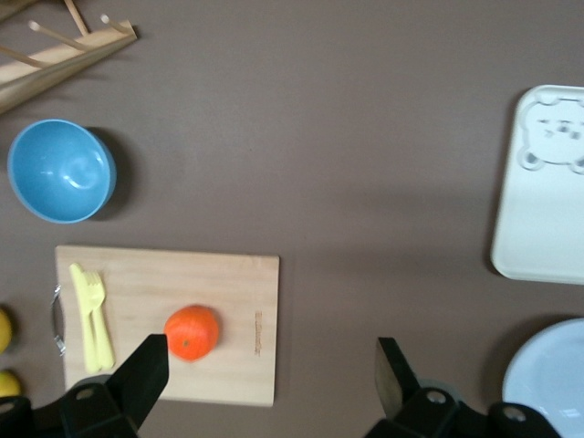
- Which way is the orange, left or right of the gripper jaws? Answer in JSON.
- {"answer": "left"}
